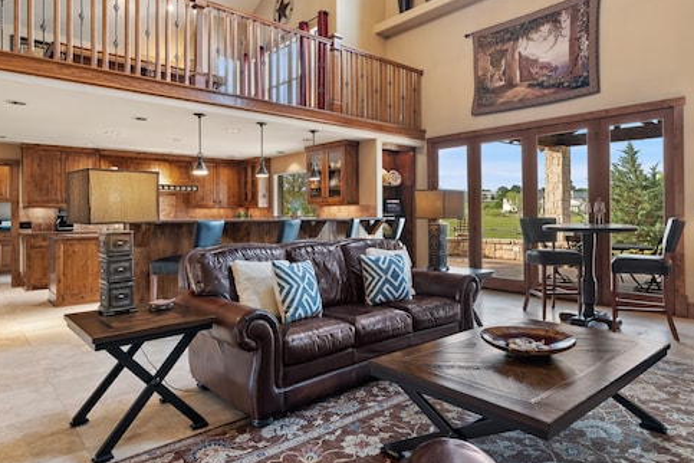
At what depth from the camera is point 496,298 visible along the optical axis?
19.6 ft

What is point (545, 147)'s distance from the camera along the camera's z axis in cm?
594

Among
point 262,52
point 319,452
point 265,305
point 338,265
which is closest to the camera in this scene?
point 319,452

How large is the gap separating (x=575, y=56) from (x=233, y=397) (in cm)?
564

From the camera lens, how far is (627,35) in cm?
516

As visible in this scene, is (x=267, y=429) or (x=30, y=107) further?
(x=30, y=107)

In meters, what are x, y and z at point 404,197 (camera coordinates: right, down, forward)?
(0.99, -0.59, 7.69)

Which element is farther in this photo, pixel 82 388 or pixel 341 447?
pixel 82 388

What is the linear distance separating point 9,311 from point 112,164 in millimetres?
3510

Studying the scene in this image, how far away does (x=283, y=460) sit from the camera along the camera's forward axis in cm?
210

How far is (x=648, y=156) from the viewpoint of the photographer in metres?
5.04

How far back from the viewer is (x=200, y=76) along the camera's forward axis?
4998 mm

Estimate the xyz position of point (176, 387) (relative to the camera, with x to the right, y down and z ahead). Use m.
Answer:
(-1.12, 1.02, 3.05)

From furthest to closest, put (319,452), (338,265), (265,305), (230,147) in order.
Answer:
(230,147) > (338,265) > (265,305) > (319,452)

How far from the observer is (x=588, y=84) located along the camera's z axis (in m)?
5.46

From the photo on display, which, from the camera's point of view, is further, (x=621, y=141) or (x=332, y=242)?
(x=621, y=141)

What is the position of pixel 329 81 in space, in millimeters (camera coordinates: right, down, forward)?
(-251, -2233, 6579)

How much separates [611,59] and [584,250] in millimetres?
2638

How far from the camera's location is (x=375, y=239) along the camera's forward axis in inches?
153

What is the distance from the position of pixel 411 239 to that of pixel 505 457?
552 cm

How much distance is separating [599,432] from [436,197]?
2.54 m

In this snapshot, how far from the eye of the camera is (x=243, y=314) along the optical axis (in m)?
2.34

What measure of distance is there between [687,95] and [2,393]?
665cm
